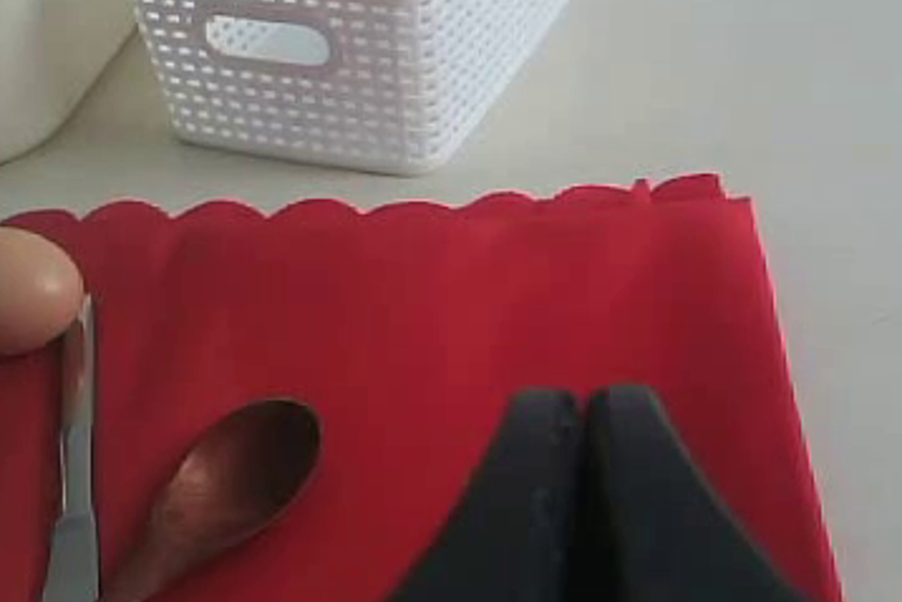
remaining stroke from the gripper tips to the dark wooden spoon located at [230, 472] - 20.5 centimeters
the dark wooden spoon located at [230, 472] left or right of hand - Left
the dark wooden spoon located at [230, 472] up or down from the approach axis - Down
